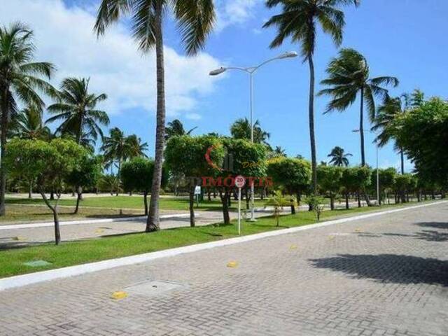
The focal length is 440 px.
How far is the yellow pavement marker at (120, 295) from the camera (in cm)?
751.4
